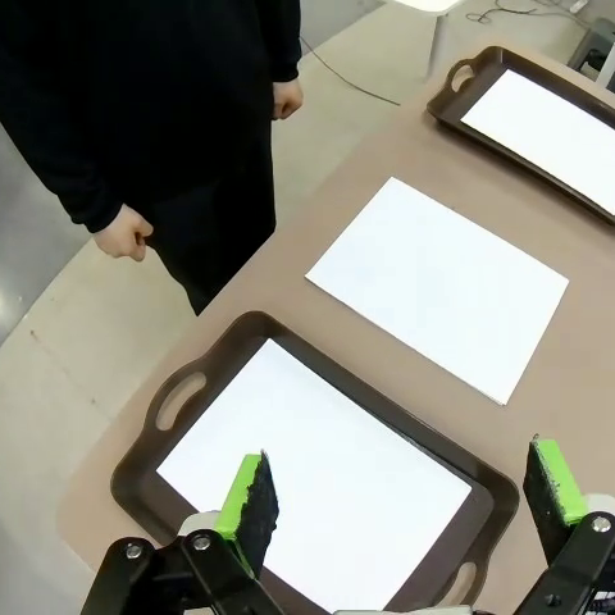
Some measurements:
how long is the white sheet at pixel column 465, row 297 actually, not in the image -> roughly 29.9 cm
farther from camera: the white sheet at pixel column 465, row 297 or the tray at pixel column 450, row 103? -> the tray
